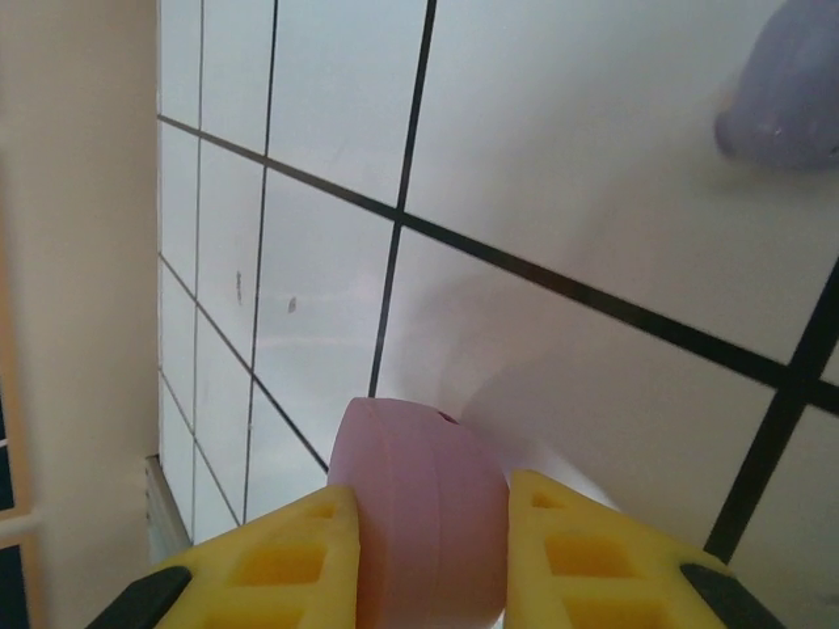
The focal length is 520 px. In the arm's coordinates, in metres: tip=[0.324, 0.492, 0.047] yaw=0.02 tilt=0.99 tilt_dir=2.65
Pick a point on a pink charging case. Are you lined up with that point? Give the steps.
Pink charging case: pixel (425, 524)
Spot straight below the gripper: (539, 476)
Offset right in the picture ≈ 0.009 m, ignoring height (the point only appears left of the landing spot because of the viewpoint)
Offset up in the picture ≈ 0.003 m
Picture right, in the arm's axes = (cos(yaw), sin(yaw)) = (cos(0.02), sin(0.02)) = (1.000, 0.020)
Picture up, in the arm's axes = (-sin(yaw), cos(yaw)) = (-0.020, 1.000)
Move = offset right × picture right + offset up × picture up = 0.009 × (1.000, 0.020) + 0.003 × (-0.020, 1.000) = (0.009, 0.003) m
Target = tip + move = (0.324, 0.492) + (0.009, 0.003) = (0.333, 0.495) m
Length of the move = √(0.009² + 0.003²) = 0.009 m
Lined up (within 0.02 m)? 0.009 < 0.02, so yes
